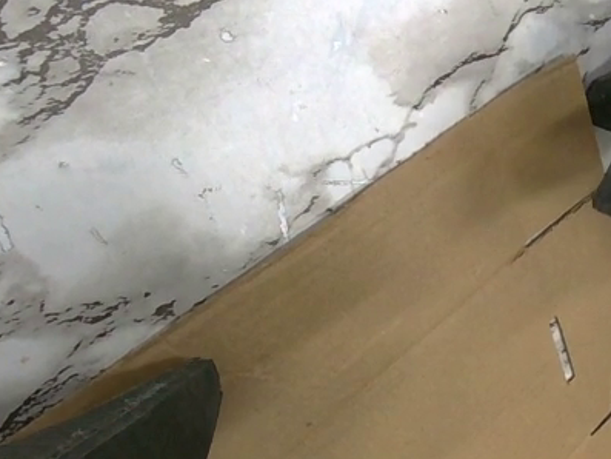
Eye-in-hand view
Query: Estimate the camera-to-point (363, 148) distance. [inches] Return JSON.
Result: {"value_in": 6.8}
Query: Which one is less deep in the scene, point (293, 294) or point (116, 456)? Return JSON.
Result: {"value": "point (116, 456)"}
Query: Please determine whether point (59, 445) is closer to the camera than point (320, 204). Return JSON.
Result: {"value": true}
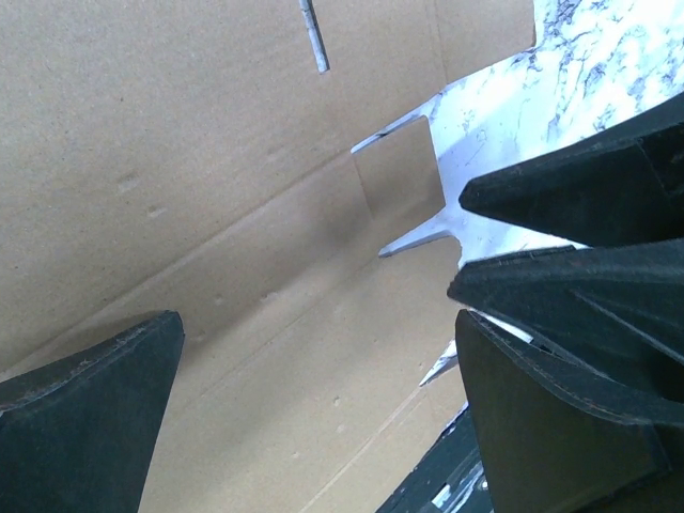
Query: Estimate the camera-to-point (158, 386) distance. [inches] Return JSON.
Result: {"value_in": 5.1}
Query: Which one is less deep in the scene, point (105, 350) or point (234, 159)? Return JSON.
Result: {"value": "point (105, 350)"}
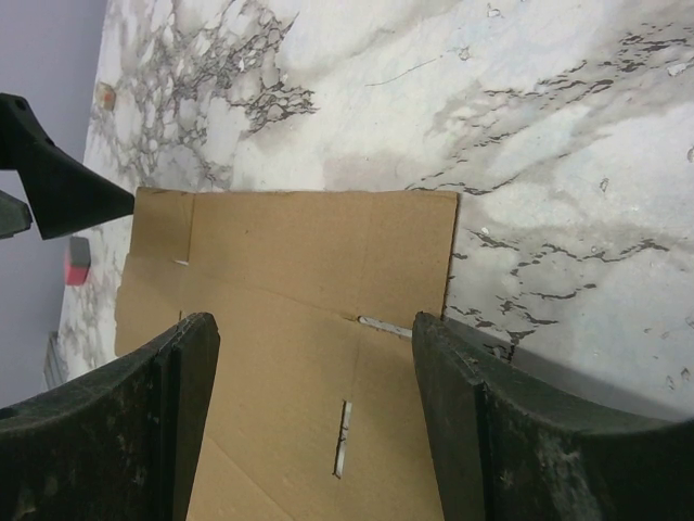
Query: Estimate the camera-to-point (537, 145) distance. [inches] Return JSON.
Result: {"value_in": 5.1}
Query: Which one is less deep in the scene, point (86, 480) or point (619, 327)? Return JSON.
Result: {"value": "point (86, 480)"}
